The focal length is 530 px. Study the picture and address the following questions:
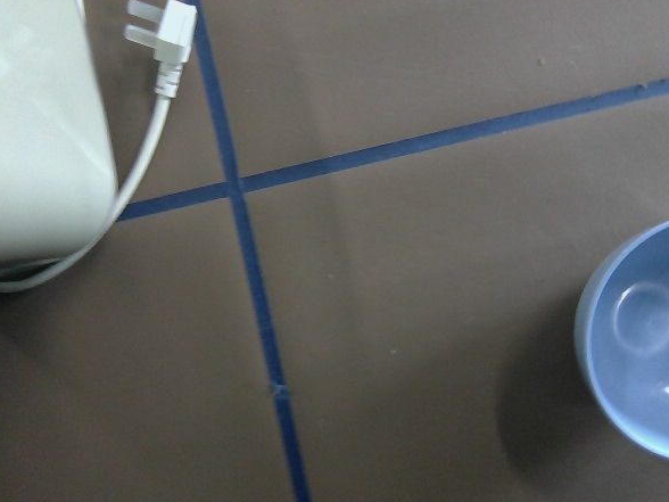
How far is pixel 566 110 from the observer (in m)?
0.334

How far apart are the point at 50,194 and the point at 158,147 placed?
0.321 feet

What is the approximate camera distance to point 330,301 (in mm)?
341

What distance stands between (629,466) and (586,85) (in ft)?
0.809

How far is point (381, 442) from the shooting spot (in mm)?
343

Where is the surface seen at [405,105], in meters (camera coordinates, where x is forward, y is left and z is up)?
(0.336, -0.045, 0.092)

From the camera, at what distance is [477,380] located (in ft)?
1.118

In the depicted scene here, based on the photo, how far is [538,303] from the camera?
1.111 feet

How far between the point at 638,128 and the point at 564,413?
18.9 cm

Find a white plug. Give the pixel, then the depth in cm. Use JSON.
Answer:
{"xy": [163, 30], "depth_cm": 30.6}

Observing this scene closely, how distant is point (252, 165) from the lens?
339 mm

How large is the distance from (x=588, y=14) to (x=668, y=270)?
0.167m

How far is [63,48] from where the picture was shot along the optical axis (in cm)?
28.6

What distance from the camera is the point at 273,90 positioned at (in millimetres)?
337

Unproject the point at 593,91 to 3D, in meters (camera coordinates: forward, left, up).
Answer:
(0.333, -0.164, 0.101)
